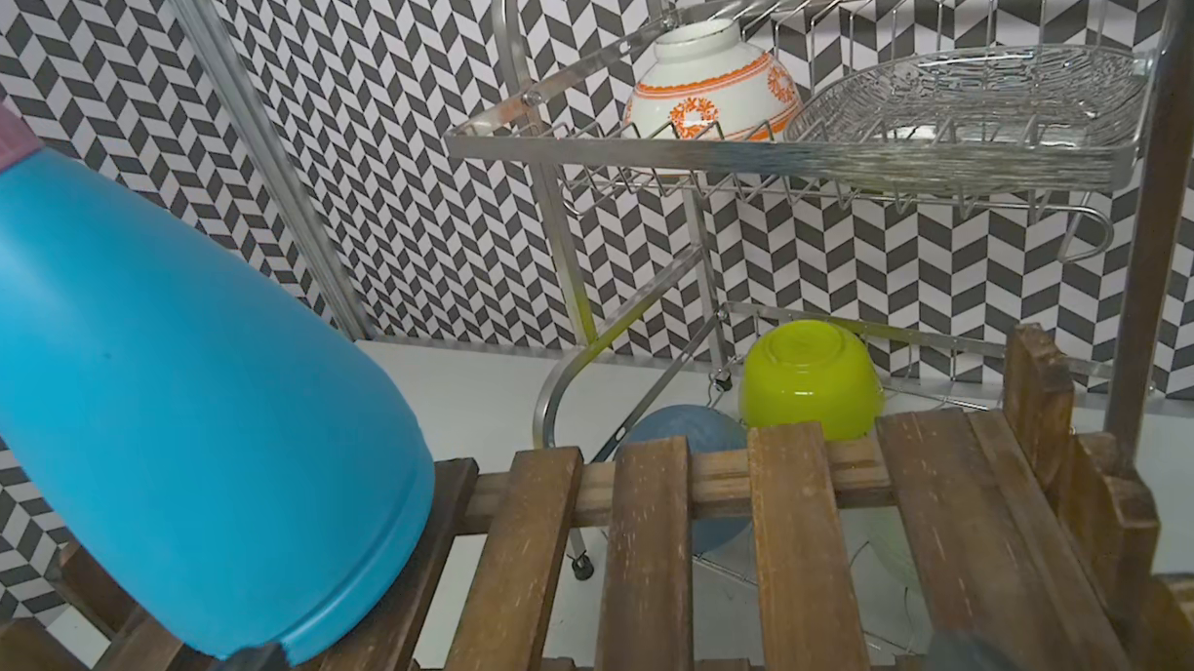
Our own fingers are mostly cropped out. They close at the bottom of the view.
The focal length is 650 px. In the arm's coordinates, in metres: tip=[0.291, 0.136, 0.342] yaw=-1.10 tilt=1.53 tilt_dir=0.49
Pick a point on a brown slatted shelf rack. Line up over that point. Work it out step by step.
Brown slatted shelf rack: at (661, 570)
Going straight down, the gripper lands: below the image
Gap right in the image ≈ 0.008 m
Gap up in the image ≈ 0.062 m
Image right, in the arm's axes = (cos(yaw), sin(yaw)) = (cos(-1.10), sin(-1.10)) = (0.454, -0.891)
Image up, in the arm's axes = (-sin(yaw), cos(yaw)) = (0.891, 0.454)
Move = gap right * image right + gap up * image up = 0.008 * (0.454, -0.891) + 0.062 * (0.891, 0.454) = (0.059, 0.021) m
New position = tip + move = (0.291, 0.136) + (0.059, 0.021) = (0.350, 0.157) m
Distance to move = sqrt(0.059^2 + 0.021^2) = 0.063 m
Lined up before the move (within 0.02 m)? 0.063 >= 0.02, so no
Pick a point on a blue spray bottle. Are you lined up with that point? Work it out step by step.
Blue spray bottle: at (166, 407)
Going straight down, the gripper lands: below the image
Gap right in the image ≈ -0.100 m
Gap up in the image ≈ 0.069 m
Image right, in the arm's axes = (cos(yaw), sin(yaw)) = (cos(-1.10), sin(-1.10)) = (0.454, -0.891)
Image up, in the arm's axes = (-sin(yaw), cos(yaw)) = (0.891, 0.454)
Move = gap right * image right + gap up * image up = -0.100 * (0.454, -0.891) + 0.069 * (0.891, 0.454) = (0.016, 0.120) m
New position = tip + move = (0.291, 0.136) + (0.016, 0.120) = (0.307, 0.256) m
Distance to move = sqrt(0.016^2 + 0.120^2) = 0.121 m
Lined up (within 0.02 m)? 0.121 >= 0.02, so no
